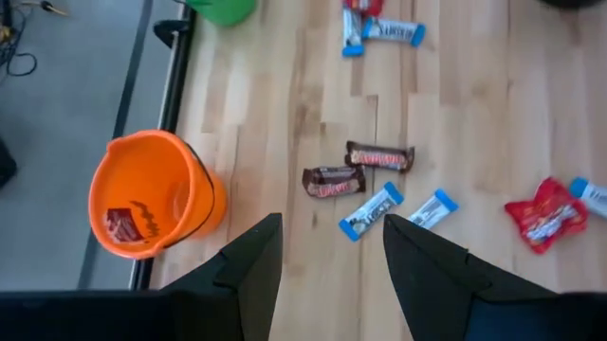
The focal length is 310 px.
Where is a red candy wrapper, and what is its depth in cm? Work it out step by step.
Location: (548, 217)
Endpoints: (520, 232), (574, 198)
Span in pixels = √((574 - 520)² + (232 - 198)²) = 64 px
Real span ≈ 7.2 cm
Depth = focal length · real span / span in pixels = 310 · 7.2 / 64 = 34.9 cm
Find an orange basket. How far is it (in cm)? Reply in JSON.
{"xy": [156, 195], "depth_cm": 49.9}
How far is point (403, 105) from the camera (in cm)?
45.9
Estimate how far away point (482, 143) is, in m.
0.42
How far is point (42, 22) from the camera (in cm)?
210.2
